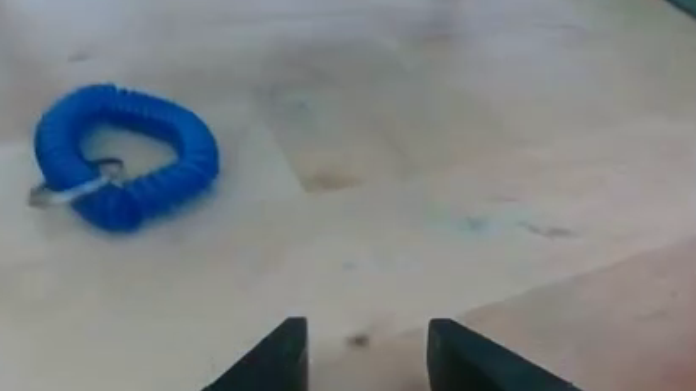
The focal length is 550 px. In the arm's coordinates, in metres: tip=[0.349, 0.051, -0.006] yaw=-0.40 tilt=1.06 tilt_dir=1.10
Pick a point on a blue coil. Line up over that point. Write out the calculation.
Blue coil: pixel (124, 159)
Going straight down, the gripper lands at: (363, 353)
Gap right in the picture ≈ -0.061 m
Gap up in the picture ≈ 0.055 m
Picture right, in the arm's axes = (cos(yaw), sin(yaw)) = (cos(-0.40), sin(-0.40)) = (0.921, -0.389)
Picture up, in the arm's axes = (-sin(yaw), cos(yaw)) = (0.389, 0.921)
Move = gap right * picture right + gap up * picture up = -0.061 * (0.921, -0.389) + 0.055 * (0.389, 0.921) = (-0.035, 0.074) m
Target = tip + move = (0.349, 0.051) + (-0.035, 0.074) = (0.314, 0.125) m
Length of the move = sqrt((-0.035)^2 + 0.074^2) = 0.082 m
Lined up before the move (within 0.02 m)? 0.082 >= 0.02, so no
